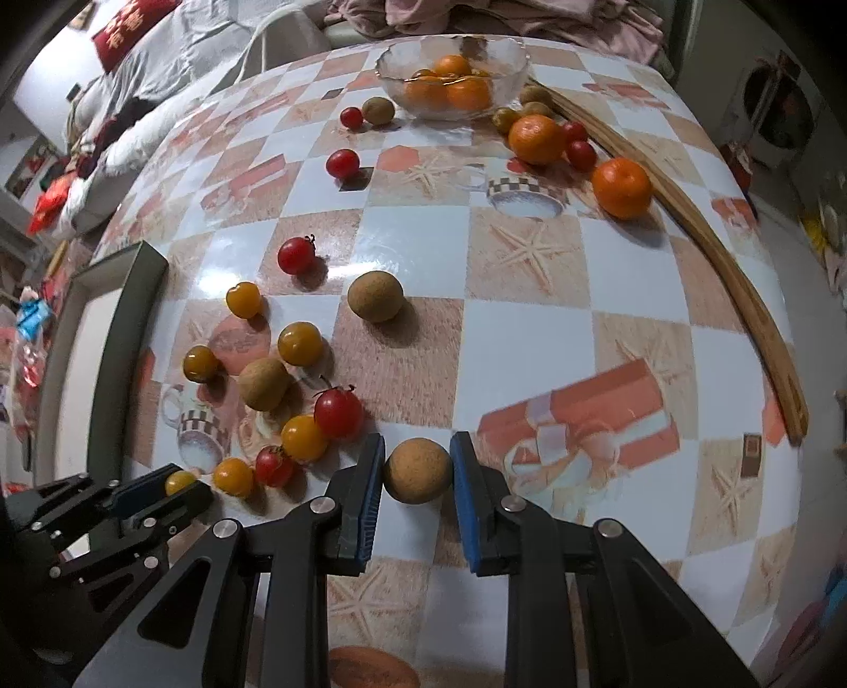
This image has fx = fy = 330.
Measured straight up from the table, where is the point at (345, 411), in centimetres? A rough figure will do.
2
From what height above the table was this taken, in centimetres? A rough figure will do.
15
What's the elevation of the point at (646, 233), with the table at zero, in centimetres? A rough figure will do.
0
